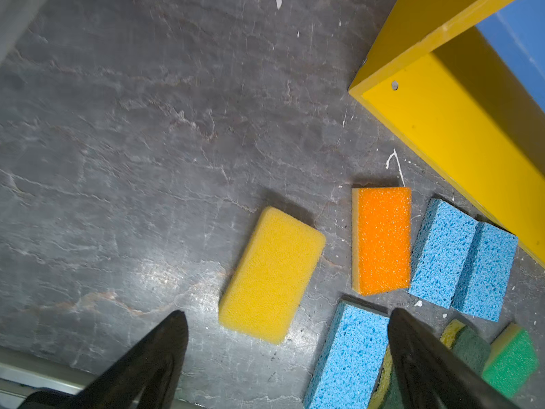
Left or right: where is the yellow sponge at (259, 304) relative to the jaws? left
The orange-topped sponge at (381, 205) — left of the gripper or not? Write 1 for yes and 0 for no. 0
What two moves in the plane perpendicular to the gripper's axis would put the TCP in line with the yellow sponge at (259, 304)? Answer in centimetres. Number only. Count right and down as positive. -3, 10
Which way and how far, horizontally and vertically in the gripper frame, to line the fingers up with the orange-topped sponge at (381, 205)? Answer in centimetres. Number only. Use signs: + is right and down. 11, 4
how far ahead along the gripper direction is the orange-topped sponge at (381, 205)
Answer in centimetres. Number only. 16
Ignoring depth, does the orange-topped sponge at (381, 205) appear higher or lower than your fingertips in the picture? higher
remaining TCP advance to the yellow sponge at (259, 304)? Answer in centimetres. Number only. 9
